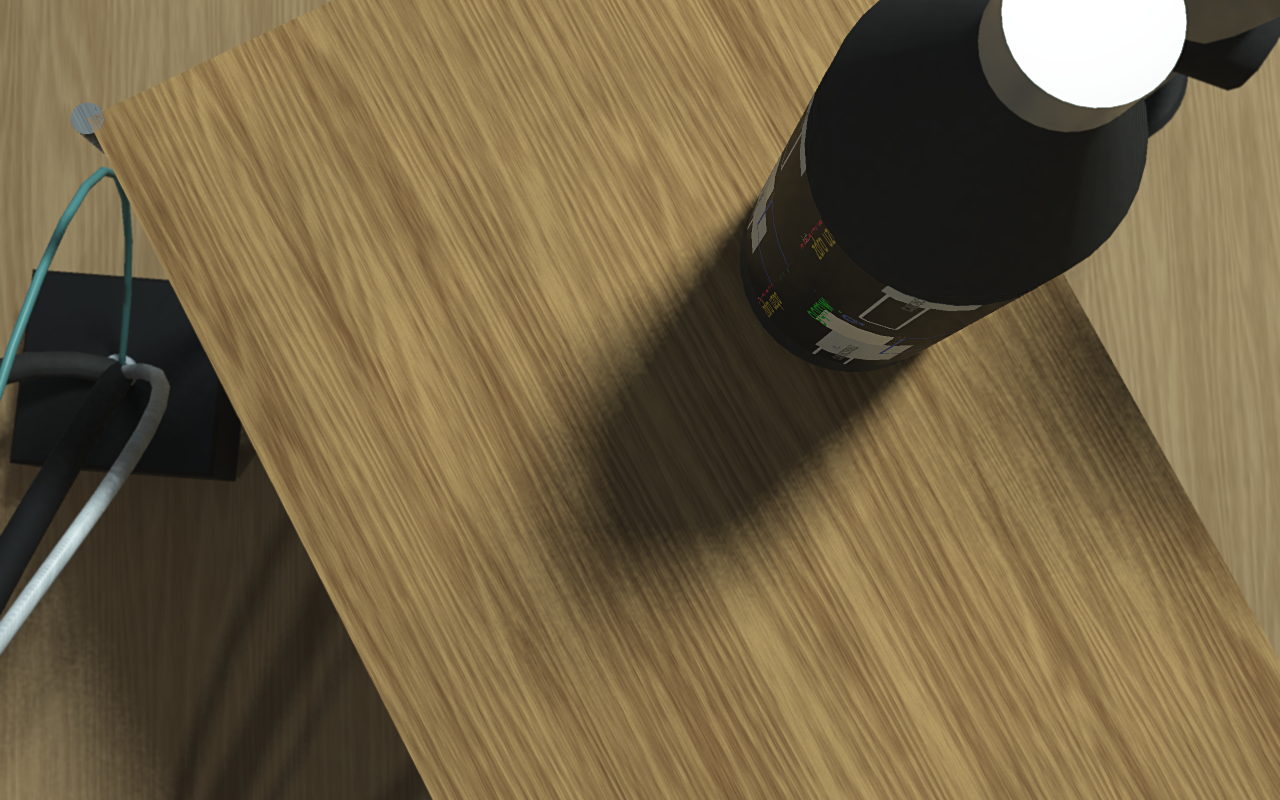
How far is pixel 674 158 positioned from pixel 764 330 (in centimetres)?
5.8

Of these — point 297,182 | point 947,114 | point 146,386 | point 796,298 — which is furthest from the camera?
point 146,386

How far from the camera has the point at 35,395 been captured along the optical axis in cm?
64.9

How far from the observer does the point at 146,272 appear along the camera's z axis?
0.706 meters

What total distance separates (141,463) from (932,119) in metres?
0.501

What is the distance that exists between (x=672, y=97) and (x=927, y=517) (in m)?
0.146

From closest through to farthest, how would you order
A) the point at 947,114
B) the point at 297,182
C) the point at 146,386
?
the point at 947,114 < the point at 297,182 < the point at 146,386

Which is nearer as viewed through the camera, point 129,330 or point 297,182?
point 297,182

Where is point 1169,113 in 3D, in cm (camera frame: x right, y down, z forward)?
(27.5, -14.9, 70.9)

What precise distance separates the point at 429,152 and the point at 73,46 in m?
0.408

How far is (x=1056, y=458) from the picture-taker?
0.403m

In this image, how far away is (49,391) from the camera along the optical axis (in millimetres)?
650

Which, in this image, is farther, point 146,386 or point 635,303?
point 146,386

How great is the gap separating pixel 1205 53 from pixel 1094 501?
29.8 centimetres

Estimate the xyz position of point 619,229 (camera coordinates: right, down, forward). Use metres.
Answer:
(-0.006, -0.051, 0.404)

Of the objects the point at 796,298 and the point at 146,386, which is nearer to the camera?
the point at 796,298

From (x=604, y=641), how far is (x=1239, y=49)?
0.411 metres

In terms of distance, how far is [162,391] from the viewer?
565 mm

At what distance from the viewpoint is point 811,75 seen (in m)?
0.412

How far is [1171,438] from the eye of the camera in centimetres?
72.5

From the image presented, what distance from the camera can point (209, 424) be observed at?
0.652 meters

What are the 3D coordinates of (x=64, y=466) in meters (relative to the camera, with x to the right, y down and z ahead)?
(-0.237, 0.027, 0.561)

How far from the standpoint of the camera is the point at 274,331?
1.297 feet
